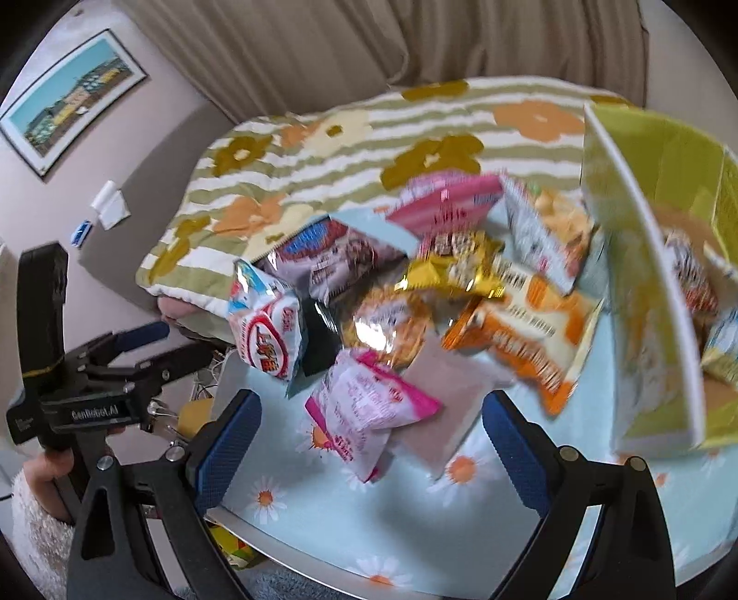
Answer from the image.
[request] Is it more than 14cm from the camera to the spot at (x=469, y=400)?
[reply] yes
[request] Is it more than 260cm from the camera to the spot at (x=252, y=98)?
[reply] no
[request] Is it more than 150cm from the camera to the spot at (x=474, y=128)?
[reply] no
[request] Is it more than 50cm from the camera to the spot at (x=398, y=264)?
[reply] no
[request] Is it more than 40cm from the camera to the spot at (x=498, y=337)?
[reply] no
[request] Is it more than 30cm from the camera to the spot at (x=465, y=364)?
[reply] no
